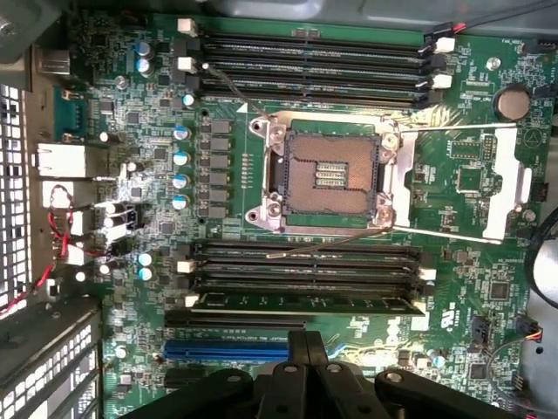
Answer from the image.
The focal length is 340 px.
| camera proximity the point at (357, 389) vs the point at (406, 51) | The point at (357, 389). |
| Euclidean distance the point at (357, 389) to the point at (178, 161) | 6 inches. |
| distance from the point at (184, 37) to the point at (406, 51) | 5 inches. |
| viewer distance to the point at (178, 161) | 8 inches. |
